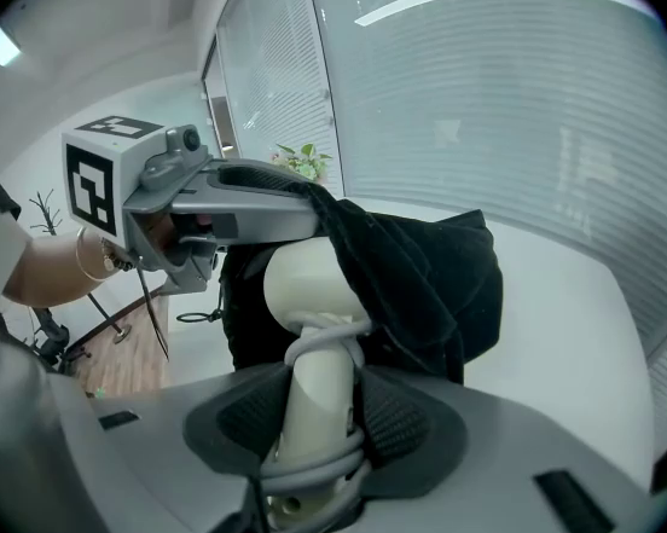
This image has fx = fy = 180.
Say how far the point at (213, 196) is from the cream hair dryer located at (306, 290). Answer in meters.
0.081 m.
